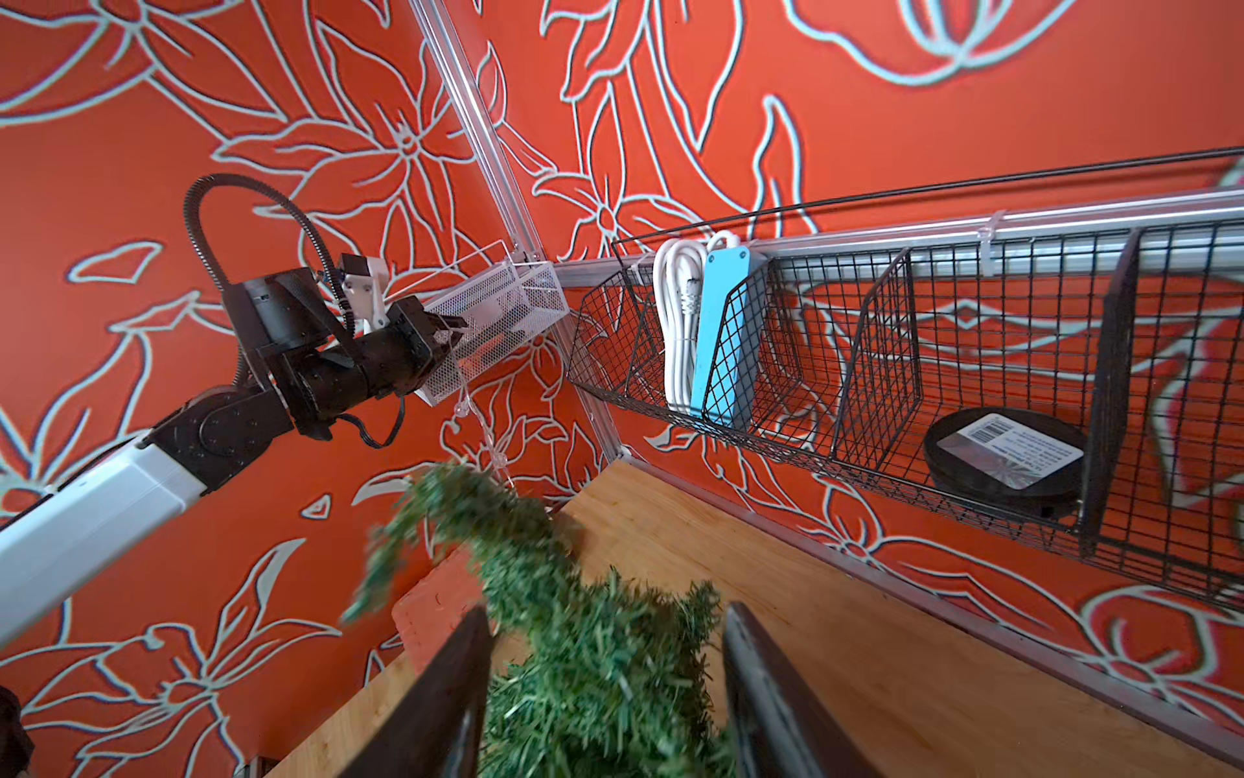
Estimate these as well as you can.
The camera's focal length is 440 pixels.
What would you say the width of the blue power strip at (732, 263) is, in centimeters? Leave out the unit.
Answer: 5.6
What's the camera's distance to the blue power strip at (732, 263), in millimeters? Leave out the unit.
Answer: 400
